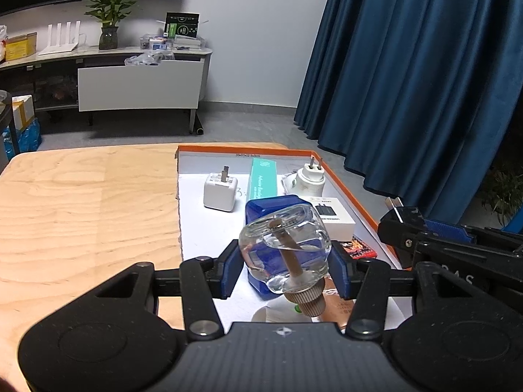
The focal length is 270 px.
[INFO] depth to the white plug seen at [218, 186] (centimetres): 33.0
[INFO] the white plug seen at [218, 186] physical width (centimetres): 4.1
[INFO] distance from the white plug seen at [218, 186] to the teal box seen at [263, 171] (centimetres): 5.9
